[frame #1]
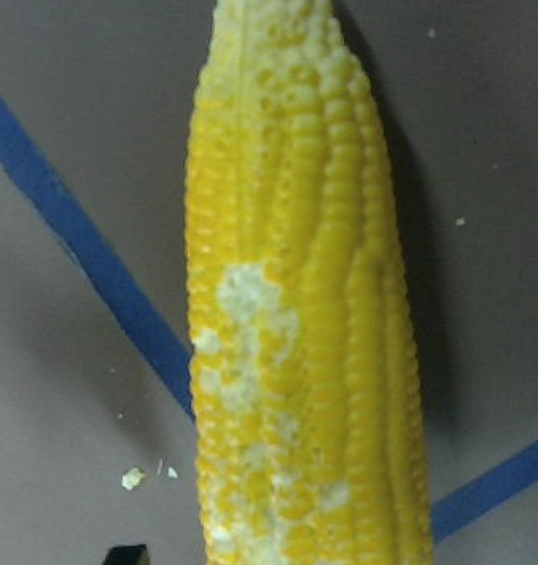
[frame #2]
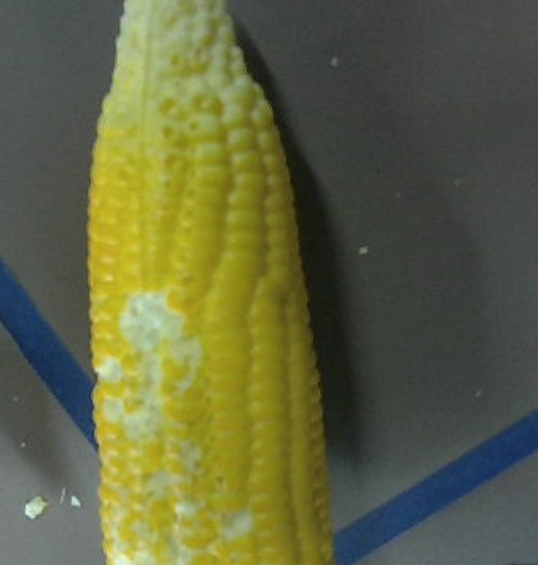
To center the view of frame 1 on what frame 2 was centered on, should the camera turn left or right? right
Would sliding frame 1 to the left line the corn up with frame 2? yes
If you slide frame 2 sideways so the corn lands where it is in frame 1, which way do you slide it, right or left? right
